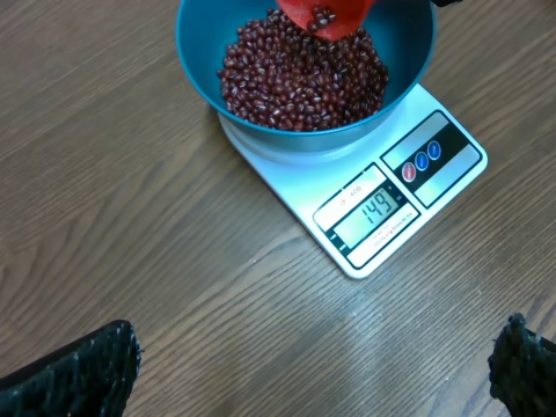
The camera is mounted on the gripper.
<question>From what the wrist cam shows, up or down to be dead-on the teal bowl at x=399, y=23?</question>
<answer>up</answer>
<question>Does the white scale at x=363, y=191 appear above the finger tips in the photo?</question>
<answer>yes</answer>
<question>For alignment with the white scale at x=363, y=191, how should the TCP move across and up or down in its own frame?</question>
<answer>right: 3.2 centimetres, then down: 4.4 centimetres</answer>
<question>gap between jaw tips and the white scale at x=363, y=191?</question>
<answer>20.6 centimetres</answer>
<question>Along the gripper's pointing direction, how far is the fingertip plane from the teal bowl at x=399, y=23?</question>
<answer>24.4 centimetres</answer>
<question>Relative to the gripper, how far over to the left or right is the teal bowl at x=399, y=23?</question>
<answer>right: 5.8 centimetres</answer>
